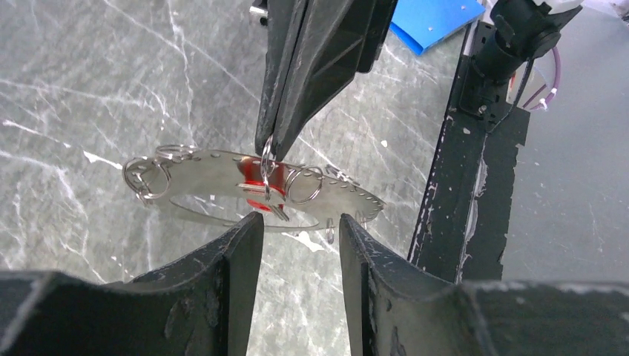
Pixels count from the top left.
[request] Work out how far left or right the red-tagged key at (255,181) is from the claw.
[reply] Left 2.3 centimeters.
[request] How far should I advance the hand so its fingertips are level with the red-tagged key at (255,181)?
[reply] 1.8 centimeters.
